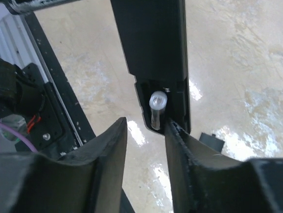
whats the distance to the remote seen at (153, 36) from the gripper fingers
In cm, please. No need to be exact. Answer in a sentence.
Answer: From the end effector fingertips to the remote seen at (153, 36) it is 7 cm.
